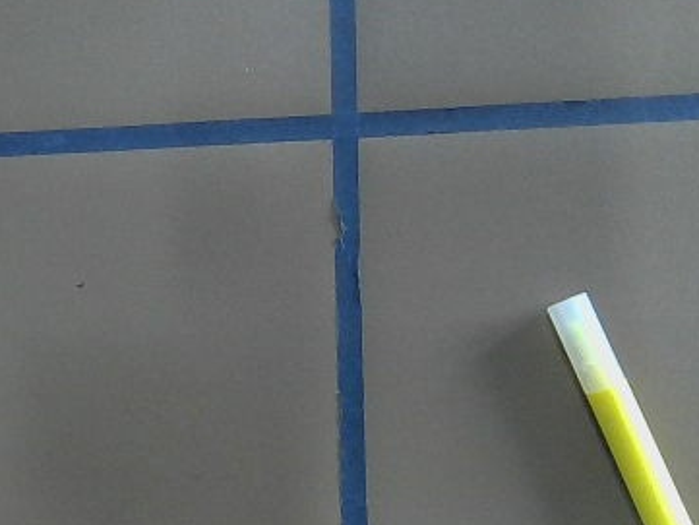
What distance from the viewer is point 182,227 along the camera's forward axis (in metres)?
0.359

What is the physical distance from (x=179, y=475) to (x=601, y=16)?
24.4cm

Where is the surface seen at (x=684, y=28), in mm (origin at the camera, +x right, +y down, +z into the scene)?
(128, -89, 361)

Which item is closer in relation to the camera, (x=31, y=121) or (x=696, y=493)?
(x=696, y=493)

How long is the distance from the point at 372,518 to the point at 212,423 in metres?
0.073

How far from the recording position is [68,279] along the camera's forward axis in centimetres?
35.8

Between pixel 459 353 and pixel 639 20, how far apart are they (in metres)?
0.146

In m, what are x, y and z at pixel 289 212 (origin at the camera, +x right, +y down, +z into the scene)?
(-0.024, -0.020, 0.358)

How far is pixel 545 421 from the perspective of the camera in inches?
13.66

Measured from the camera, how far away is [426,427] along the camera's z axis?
1.141 feet

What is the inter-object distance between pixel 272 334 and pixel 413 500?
85 mm

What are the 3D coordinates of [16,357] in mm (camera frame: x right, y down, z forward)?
(-136, 39, 356)

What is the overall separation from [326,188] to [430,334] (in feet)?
0.232

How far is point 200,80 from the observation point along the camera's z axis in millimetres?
365

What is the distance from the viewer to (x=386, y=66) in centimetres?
36.3

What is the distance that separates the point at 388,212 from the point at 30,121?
0.153 metres

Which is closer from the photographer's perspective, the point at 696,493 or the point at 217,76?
the point at 696,493

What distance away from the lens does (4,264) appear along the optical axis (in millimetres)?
360

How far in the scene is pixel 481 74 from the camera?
0.362m

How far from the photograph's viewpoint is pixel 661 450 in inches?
13.57
